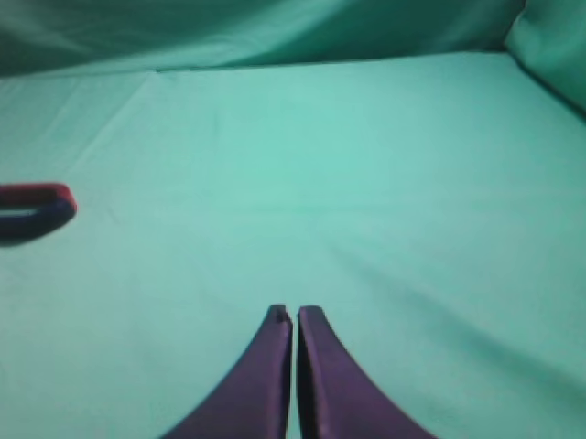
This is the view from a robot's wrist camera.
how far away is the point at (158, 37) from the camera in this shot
About 72.6 cm
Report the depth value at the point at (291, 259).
About 33.9 cm
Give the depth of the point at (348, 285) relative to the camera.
About 31.4 cm
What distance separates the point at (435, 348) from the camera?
About 26.9 cm
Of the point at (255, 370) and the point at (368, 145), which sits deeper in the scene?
The point at (368, 145)
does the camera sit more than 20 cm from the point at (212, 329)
Yes
